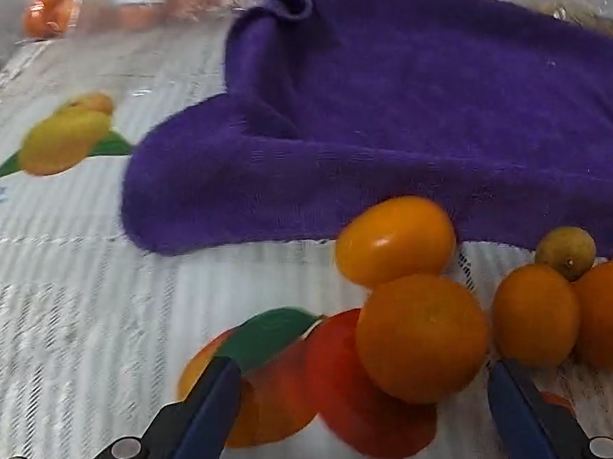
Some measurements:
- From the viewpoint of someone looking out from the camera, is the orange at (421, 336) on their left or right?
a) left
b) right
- b
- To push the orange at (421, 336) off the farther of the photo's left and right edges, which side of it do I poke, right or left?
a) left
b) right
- b
